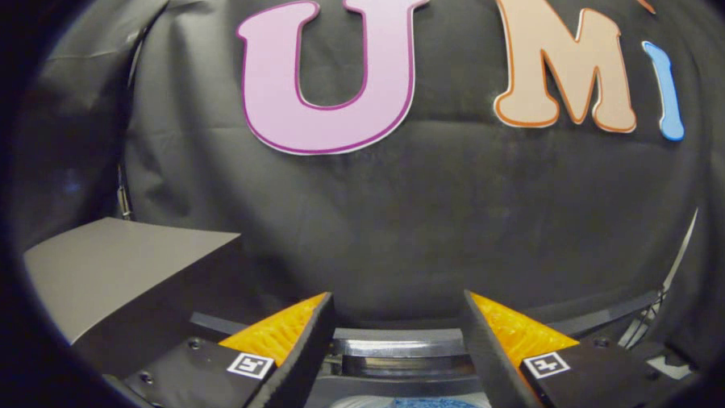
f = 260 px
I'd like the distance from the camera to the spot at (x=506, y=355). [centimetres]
~7.2 centimetres.
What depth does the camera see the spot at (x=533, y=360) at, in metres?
~0.060 metres.
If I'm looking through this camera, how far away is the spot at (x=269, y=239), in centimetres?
~41.8 centimetres.
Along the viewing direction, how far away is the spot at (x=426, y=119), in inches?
~12.8 inches.
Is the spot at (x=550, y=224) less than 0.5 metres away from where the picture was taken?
Yes.
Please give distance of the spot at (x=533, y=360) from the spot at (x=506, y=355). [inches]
~0.5 inches.
